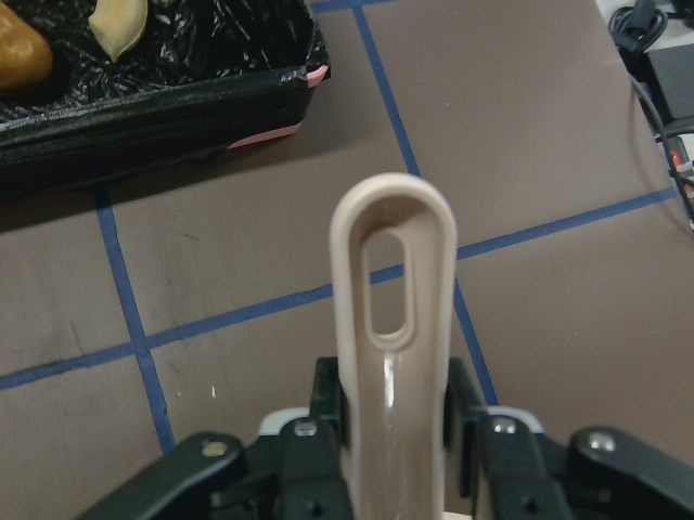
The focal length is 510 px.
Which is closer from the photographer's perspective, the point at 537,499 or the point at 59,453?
the point at 537,499

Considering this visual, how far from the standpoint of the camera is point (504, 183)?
1.423ft

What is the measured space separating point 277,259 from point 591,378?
27.3 cm

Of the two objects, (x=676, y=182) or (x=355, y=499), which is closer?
(x=355, y=499)

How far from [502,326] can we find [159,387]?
0.868 feet

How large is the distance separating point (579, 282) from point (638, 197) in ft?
0.335

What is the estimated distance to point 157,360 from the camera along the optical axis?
360 millimetres

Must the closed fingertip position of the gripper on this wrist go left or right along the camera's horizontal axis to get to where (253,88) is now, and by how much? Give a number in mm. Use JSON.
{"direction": "left", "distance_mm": 72}

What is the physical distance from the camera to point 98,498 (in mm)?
338

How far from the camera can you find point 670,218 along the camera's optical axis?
0.456 metres

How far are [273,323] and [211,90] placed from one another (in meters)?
0.171

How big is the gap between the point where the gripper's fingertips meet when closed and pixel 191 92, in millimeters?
215

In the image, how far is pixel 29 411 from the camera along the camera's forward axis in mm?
340

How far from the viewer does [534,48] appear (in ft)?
1.528

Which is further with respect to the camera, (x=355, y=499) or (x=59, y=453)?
(x=59, y=453)

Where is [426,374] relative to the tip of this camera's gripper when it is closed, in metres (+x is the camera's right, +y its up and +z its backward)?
(0.009, 0.006, 0.017)

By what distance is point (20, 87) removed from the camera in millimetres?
349

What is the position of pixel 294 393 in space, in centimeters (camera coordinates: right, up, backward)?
(-4.5, -9.9, -37.2)

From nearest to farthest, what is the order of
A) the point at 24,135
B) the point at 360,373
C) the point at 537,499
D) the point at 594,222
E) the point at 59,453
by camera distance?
1. the point at 537,499
2. the point at 360,373
3. the point at 24,135
4. the point at 59,453
5. the point at 594,222

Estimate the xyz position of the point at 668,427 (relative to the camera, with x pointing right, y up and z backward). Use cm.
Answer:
(26.0, -14.0, -41.9)

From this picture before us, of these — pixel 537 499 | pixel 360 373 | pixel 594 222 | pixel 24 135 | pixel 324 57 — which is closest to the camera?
pixel 537 499

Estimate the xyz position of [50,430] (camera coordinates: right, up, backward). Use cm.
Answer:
(-20.5, -11.6, -34.0)

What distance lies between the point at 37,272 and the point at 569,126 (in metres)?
0.448

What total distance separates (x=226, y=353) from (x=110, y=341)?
8.0cm

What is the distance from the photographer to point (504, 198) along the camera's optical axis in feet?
1.414

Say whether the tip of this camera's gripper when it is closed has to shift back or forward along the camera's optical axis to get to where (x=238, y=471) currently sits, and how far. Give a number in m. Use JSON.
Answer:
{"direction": "back", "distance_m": 0.057}

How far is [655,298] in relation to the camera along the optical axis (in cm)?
43.9
